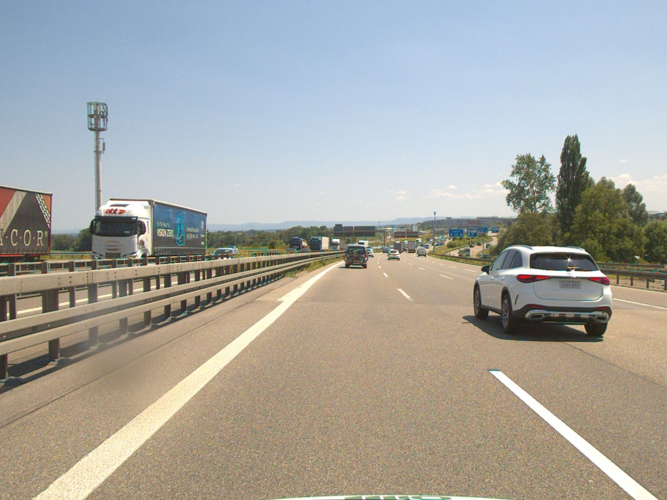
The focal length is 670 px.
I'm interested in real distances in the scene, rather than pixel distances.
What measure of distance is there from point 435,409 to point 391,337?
5.39 m

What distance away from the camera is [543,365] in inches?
359

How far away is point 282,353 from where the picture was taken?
391 inches

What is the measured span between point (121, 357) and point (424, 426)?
17.0 feet

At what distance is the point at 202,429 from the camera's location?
18.9ft

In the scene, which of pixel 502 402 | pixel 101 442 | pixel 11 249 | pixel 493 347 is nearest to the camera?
pixel 101 442

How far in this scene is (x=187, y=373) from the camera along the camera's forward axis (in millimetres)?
8258

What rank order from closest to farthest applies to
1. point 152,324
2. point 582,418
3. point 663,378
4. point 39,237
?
point 582,418 → point 663,378 → point 152,324 → point 39,237

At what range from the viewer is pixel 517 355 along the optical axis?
9.85 meters

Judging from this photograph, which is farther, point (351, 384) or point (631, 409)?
point (351, 384)

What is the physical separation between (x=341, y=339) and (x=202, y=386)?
428 centimetres

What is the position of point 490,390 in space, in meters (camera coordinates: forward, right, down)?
(7.33, 1.72, 1.47)

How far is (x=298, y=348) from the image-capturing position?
10.3m

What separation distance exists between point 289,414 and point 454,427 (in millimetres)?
1507

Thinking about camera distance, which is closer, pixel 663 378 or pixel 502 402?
pixel 502 402

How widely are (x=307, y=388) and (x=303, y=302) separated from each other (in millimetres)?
11465

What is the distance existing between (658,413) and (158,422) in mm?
4644

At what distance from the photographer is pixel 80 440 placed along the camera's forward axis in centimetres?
539

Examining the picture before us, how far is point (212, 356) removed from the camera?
9.49 m

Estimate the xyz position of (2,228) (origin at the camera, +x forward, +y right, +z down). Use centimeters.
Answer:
(3158, -1517, -93)

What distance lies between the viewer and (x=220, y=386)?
752cm

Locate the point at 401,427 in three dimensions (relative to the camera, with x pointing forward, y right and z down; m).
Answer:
(5.74, 0.58, 1.45)
